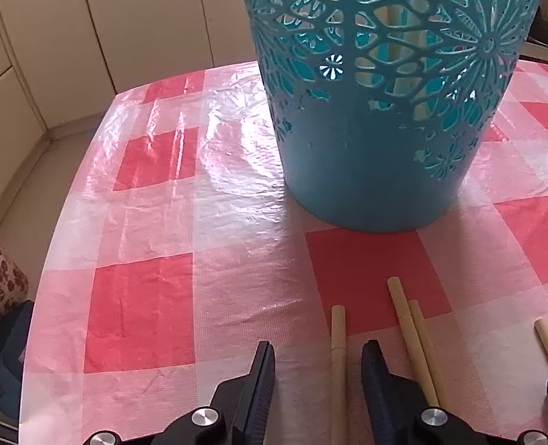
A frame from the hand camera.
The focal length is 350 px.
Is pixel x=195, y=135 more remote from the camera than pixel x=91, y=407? yes
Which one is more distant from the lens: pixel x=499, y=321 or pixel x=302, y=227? pixel x=302, y=227
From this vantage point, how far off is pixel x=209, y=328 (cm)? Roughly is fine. 14 centimetres
